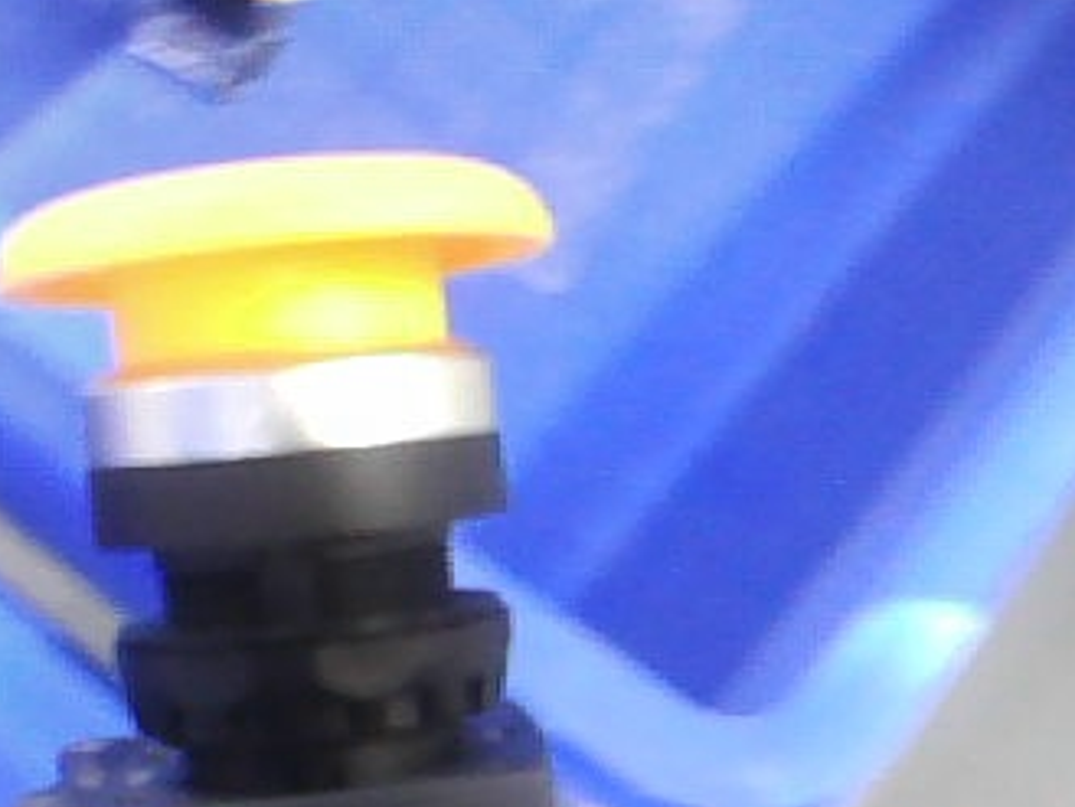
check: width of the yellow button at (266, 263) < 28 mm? yes
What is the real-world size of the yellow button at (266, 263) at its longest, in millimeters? In real life, the yellow button at (266, 263) is about 34 mm long.
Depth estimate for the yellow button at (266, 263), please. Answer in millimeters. From the lens, the yellow button at (266, 263) is about 94 mm away.
